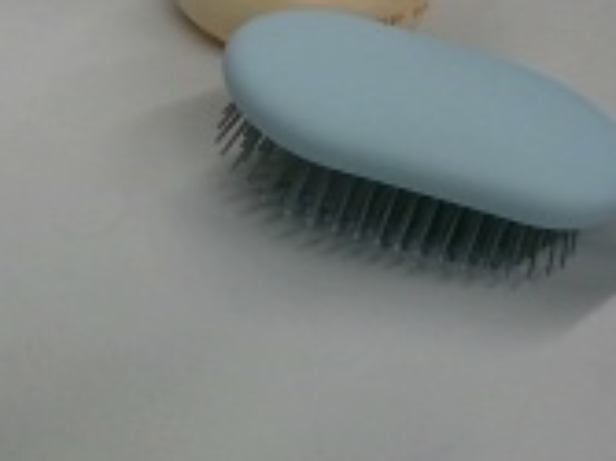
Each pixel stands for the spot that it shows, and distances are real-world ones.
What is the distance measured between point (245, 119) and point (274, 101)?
0.024 metres

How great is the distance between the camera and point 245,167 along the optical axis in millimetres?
253

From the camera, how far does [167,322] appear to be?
199 millimetres

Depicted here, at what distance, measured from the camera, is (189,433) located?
175 mm

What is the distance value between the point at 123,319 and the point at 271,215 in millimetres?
60

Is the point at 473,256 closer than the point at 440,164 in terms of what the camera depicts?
No

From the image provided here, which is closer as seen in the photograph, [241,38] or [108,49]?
[241,38]

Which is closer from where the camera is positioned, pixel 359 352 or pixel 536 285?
pixel 359 352

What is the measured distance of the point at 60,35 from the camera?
0.962ft

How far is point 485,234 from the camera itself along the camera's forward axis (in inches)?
9.60

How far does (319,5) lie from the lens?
0.916 ft

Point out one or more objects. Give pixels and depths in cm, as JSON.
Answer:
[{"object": "light blue hairbrush", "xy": [496, 141], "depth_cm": 21.8}]

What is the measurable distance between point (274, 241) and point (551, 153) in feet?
0.258

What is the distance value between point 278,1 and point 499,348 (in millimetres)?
142

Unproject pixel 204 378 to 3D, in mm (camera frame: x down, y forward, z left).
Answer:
(35, 188, 25)

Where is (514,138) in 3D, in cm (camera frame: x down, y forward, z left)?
(-2.5, 22.0, -5.5)

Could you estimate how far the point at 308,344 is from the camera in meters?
0.202

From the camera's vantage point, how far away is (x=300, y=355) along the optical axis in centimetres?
19.9
